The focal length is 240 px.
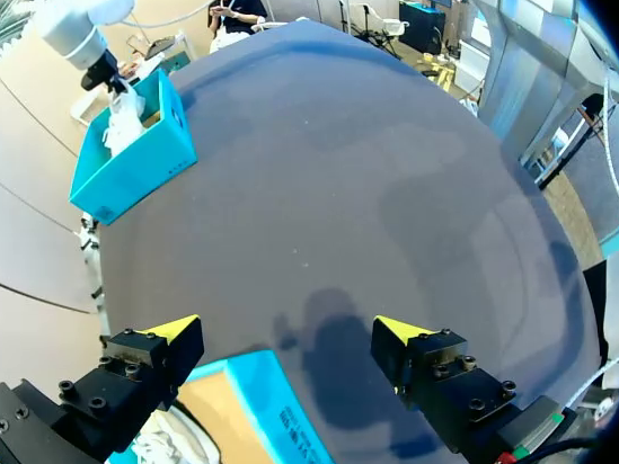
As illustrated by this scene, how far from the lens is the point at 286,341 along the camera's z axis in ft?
1.028

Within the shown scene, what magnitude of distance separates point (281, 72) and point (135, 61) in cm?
142.2

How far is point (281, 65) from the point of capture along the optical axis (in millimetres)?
592

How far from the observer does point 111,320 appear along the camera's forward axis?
348 millimetres

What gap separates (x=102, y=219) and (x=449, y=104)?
90.1 centimetres

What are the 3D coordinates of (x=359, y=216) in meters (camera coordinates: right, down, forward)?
(0.079, -0.024, 0.375)

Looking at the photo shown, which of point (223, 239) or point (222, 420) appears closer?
point (222, 420)

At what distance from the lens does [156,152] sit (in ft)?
1.265

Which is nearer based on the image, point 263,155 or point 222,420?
point 222,420

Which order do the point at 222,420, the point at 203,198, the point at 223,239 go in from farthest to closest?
the point at 203,198
the point at 223,239
the point at 222,420

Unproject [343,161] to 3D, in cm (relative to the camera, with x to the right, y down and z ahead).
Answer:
(6.3, -12.8, 42.0)

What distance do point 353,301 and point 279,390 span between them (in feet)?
0.521

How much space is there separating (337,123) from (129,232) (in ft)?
1.704

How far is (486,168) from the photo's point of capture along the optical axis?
0.381 meters

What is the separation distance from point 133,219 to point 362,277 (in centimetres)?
49.6

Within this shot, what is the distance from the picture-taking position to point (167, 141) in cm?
38.3

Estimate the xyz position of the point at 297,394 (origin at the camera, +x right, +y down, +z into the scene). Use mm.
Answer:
(-12, 230, 280)

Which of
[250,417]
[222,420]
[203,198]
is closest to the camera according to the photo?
[250,417]

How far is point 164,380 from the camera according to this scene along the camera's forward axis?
58 mm

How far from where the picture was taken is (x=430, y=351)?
0.065m

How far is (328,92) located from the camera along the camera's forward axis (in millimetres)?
507

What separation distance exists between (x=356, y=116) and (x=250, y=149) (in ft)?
0.775

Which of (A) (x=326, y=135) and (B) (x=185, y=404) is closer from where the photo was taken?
(B) (x=185, y=404)
